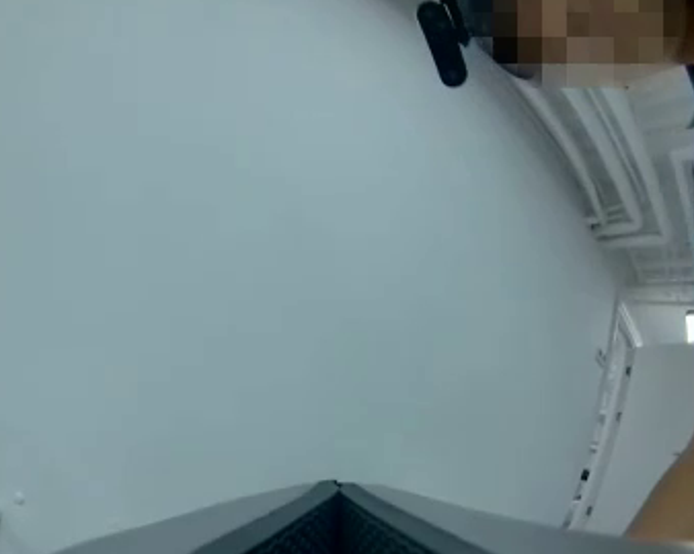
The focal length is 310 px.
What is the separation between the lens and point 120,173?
1.962 ft

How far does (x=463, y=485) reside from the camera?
109.9 cm

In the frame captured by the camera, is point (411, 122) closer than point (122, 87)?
No

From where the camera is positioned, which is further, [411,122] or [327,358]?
[411,122]

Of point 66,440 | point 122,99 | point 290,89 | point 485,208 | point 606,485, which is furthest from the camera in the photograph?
point 606,485

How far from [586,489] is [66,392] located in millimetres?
3328

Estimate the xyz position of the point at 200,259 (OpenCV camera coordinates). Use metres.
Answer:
(-0.336, -0.047, 0.678)

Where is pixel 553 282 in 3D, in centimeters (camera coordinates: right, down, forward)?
(120.5, -0.3, 164.6)

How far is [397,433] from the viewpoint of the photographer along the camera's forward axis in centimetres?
92.7

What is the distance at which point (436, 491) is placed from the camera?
1003 millimetres

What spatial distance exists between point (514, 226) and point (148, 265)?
59.59 inches

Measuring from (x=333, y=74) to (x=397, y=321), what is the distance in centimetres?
82.5

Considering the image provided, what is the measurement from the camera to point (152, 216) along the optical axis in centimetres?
63.1

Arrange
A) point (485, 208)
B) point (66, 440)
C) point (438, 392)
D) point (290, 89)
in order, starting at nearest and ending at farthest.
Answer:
point (66, 440)
point (290, 89)
point (438, 392)
point (485, 208)

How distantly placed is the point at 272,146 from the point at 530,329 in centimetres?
145.0

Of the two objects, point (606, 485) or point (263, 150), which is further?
point (606, 485)

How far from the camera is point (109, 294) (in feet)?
1.838

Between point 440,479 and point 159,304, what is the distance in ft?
3.761

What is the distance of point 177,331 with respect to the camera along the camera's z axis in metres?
0.627

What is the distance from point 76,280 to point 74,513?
52.7cm

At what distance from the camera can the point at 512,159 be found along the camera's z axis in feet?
4.965

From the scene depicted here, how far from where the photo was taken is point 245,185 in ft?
2.487

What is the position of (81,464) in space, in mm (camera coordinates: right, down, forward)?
(-576, 382, 457)
